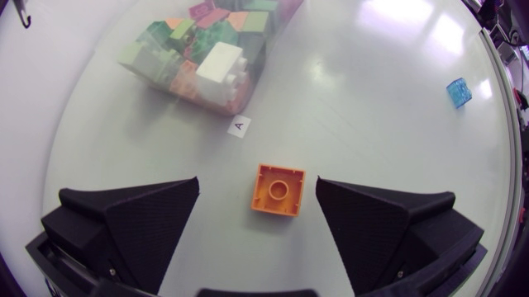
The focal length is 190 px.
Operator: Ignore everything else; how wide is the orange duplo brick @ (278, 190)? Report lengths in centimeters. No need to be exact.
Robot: Roughly 3 cm.
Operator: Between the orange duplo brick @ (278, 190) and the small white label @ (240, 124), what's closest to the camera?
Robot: The orange duplo brick, by the look of it.
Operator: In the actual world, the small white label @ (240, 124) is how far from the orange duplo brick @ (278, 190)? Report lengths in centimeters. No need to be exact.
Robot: About 7 cm.
